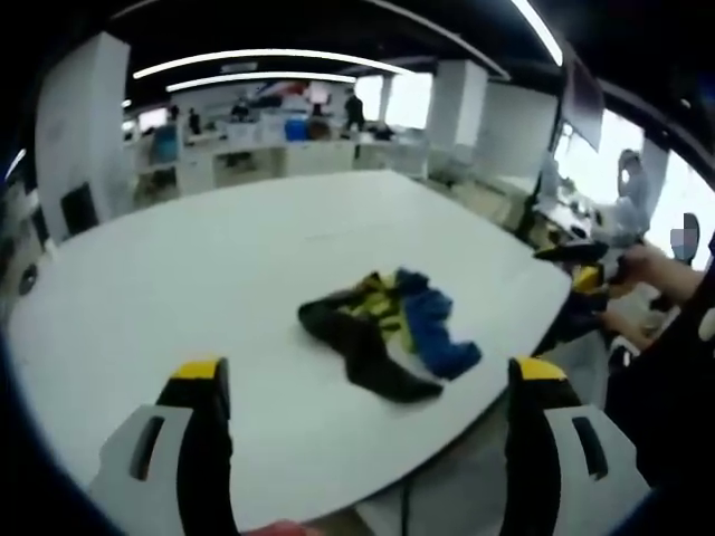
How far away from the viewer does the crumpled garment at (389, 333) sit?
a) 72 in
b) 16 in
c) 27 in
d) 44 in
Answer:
b) 16 in
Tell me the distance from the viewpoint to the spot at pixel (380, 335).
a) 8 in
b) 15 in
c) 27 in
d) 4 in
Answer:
b) 15 in
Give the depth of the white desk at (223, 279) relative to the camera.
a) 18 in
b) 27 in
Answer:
a) 18 in
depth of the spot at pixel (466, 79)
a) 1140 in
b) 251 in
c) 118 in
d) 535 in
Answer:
c) 118 in
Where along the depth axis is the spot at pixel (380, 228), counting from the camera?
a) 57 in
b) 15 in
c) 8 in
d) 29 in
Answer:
d) 29 in
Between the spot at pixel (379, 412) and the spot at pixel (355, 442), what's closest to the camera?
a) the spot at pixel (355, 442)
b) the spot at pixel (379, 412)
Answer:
a) the spot at pixel (355, 442)
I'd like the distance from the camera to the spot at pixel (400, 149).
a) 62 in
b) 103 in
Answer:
b) 103 in
